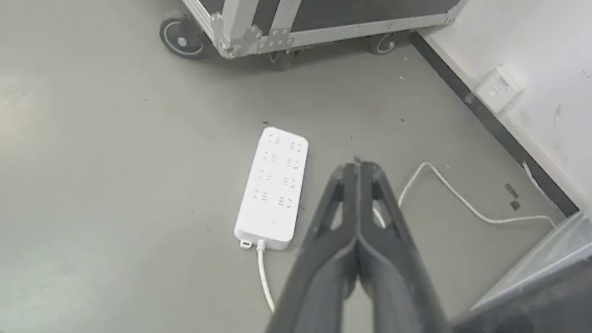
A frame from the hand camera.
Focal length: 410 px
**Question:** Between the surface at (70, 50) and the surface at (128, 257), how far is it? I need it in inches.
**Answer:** 19.4 in

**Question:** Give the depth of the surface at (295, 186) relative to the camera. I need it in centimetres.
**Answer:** 78.8 cm

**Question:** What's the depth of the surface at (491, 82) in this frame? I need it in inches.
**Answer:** 43.5 in

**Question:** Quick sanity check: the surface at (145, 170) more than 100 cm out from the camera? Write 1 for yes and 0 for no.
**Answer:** 0

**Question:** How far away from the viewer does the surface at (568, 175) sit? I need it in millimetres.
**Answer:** 1064 mm

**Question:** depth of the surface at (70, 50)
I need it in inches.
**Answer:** 35.5 in

